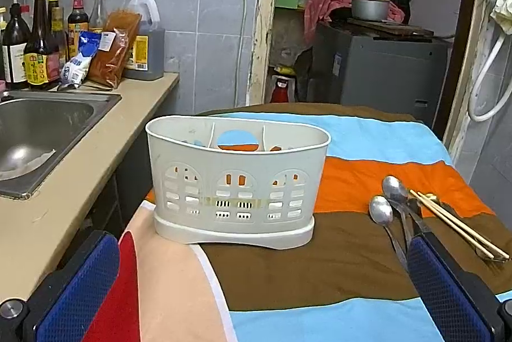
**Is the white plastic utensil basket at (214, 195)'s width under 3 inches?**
No.

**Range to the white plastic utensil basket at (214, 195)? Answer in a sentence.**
The distance from the camera to the white plastic utensil basket at (214, 195) is 34.2 centimeters.

